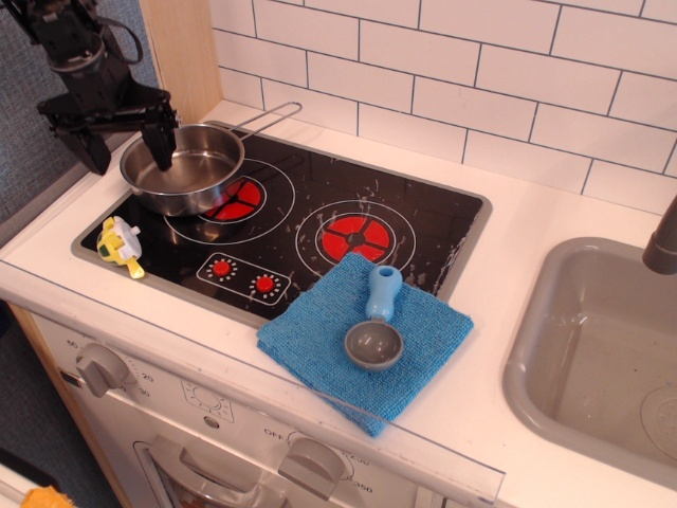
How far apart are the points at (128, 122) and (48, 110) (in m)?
0.058
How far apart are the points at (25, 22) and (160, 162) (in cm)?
13.6
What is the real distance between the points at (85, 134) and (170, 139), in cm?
6.5
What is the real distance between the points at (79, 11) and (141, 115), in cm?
8.8
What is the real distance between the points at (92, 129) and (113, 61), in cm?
5.8
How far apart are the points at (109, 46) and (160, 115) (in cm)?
5.9
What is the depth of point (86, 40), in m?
0.427
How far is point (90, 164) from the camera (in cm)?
51.5
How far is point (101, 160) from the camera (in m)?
0.526
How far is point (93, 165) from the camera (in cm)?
51.6
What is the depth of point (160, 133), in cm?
48.5
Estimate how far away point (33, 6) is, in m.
0.416
